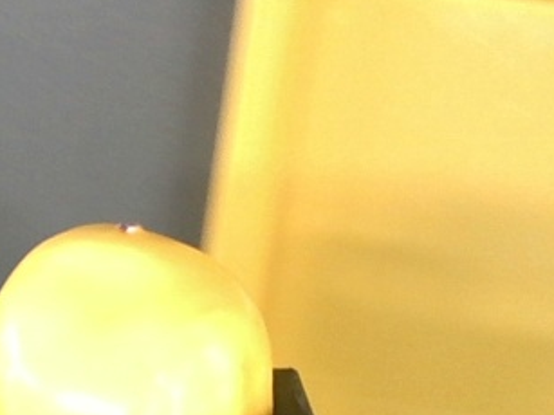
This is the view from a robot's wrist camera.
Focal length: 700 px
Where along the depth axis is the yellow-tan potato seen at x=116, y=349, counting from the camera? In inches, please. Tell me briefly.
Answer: The yellow-tan potato seen at x=116, y=349 sits about 4.7 inches away.
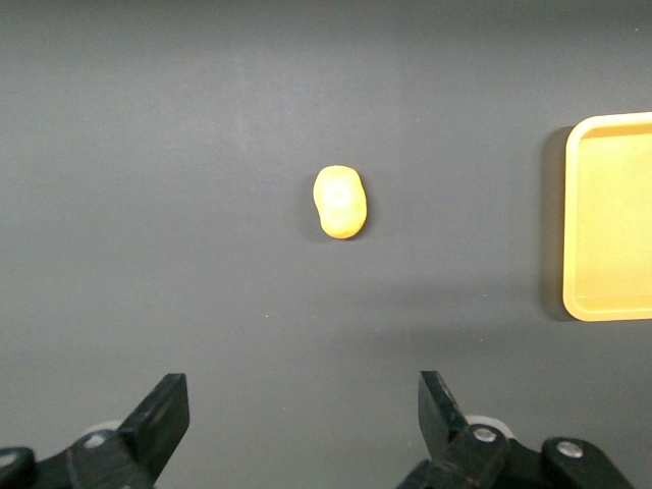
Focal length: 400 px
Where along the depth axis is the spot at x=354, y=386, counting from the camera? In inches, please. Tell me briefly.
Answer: The spot at x=354, y=386 sits about 22.7 inches away.
